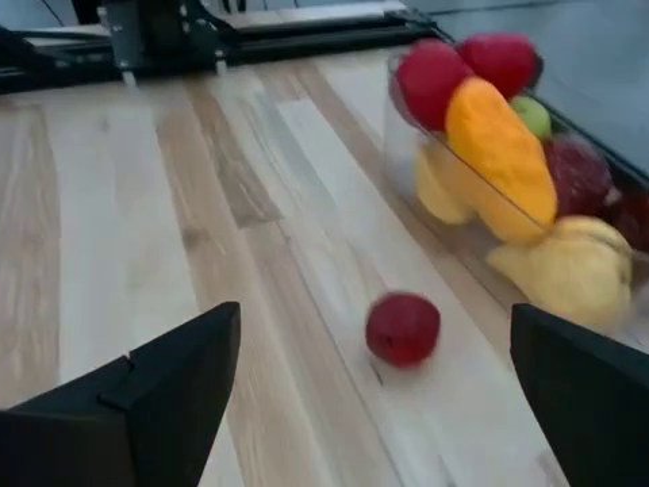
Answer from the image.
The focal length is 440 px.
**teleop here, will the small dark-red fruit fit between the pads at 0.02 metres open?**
Nope

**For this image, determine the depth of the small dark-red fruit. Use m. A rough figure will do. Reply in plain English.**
The small dark-red fruit sits 0.26 metres from the camera.

